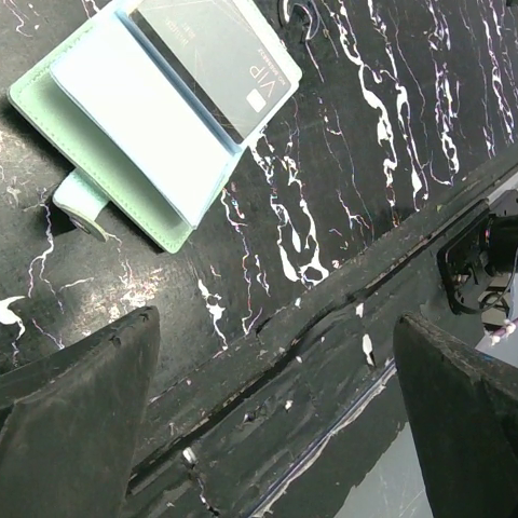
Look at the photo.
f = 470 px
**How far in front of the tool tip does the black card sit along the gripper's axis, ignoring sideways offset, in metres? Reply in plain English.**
Approx. 0.168 meters.

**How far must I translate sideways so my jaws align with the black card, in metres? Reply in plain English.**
0.041 meters to the left, roughly.

